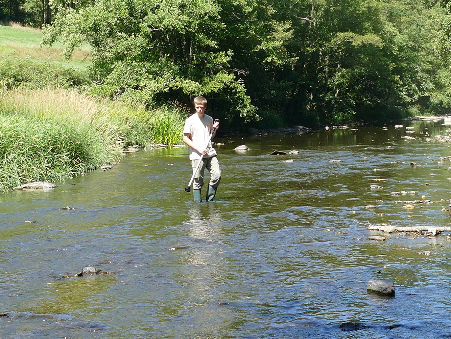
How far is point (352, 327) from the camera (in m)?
4.531
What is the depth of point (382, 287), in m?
5.270
